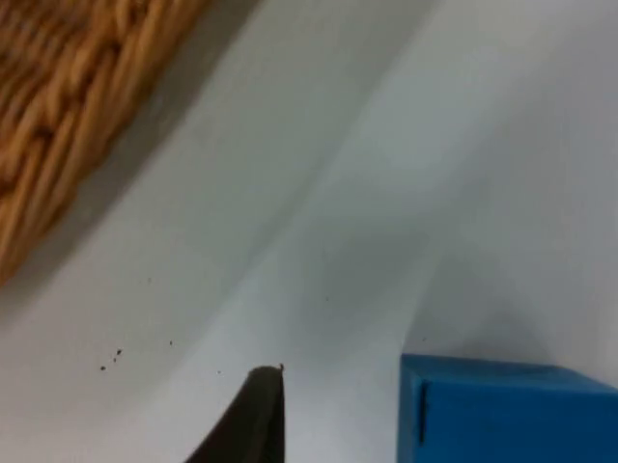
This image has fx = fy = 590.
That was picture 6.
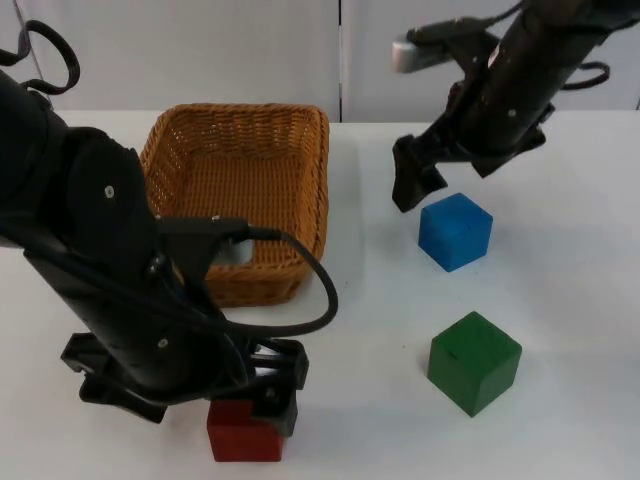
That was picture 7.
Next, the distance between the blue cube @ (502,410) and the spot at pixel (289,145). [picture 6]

Roughly 10.2 centimeters.

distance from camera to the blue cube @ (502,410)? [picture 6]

13.1 centimeters or so.

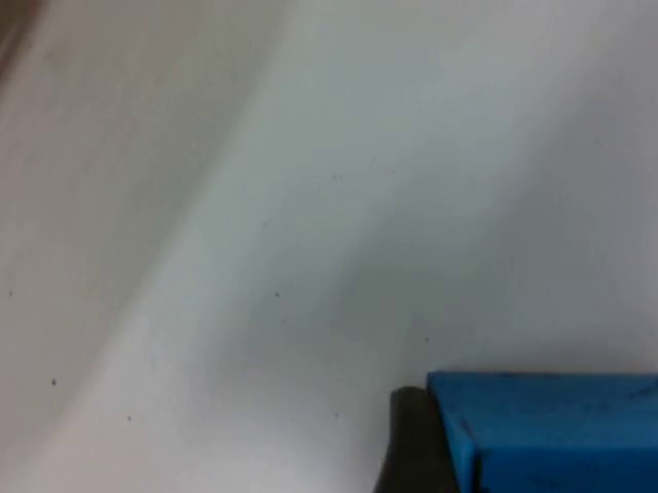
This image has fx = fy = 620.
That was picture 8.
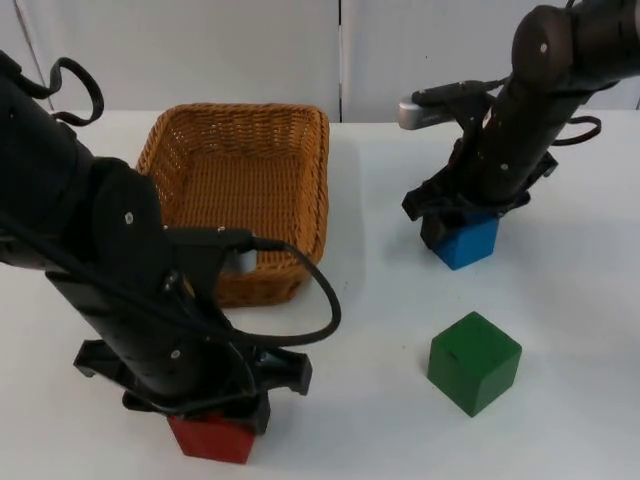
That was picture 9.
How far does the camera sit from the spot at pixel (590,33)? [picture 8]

12.8 centimeters or so.

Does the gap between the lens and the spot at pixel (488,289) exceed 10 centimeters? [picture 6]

yes

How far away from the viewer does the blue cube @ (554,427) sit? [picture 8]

That's 9.2 centimeters.

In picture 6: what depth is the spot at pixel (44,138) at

Somewhere near 12.9 centimeters.

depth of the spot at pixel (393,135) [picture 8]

It's roughly 13.2 centimeters from the lens.

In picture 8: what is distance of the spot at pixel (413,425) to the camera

Around 10.0 centimeters.

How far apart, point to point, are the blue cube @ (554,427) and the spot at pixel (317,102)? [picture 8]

Around 7.9 centimeters.

